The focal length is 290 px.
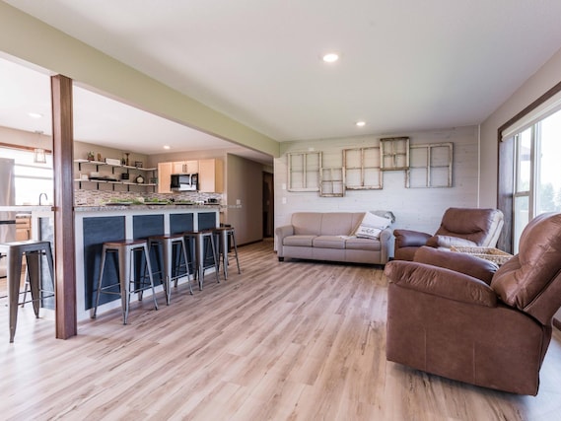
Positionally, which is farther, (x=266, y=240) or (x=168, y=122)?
(x=266, y=240)

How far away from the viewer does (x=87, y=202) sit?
19.9ft

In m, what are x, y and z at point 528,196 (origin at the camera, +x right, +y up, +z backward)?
(2.71, 0.15, -3.20)

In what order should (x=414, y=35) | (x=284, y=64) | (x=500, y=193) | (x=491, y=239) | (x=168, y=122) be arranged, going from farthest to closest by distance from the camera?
(x=168, y=122) → (x=500, y=193) → (x=491, y=239) → (x=284, y=64) → (x=414, y=35)

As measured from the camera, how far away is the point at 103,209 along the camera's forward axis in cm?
266

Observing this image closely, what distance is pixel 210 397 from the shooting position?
1548 mm

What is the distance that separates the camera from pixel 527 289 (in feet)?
4.56

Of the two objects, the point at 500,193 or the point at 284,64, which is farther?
the point at 500,193

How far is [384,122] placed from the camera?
4.66 m

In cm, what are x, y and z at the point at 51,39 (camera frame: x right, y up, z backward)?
(-166, 124, -208)

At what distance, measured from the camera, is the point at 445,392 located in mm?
1592

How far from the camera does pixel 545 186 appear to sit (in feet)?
9.44

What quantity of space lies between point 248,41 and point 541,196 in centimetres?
319

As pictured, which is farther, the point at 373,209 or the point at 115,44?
the point at 373,209

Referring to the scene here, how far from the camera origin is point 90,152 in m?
6.00

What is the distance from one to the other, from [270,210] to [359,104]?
19.6 ft

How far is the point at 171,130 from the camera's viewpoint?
5.01m

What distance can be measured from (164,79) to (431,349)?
3.25m

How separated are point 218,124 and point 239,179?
3105 millimetres

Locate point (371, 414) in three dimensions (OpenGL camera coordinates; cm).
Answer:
(44, -100, -143)

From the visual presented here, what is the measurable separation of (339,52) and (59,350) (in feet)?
10.3

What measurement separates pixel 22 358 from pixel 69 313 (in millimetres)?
377

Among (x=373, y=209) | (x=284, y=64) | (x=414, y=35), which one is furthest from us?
(x=373, y=209)
